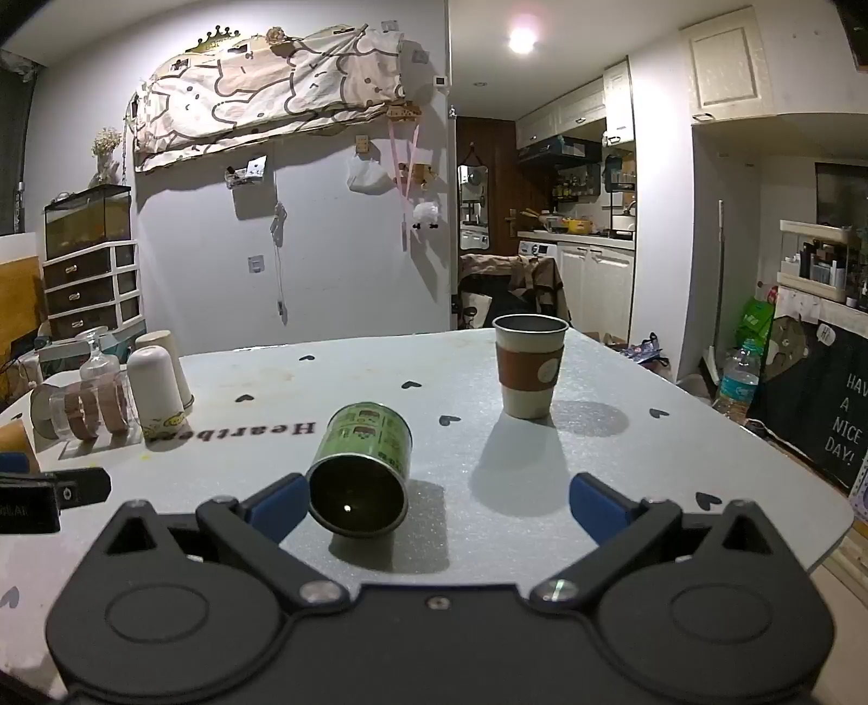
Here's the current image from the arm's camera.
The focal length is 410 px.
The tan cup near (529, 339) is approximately 0.066 metres in width.
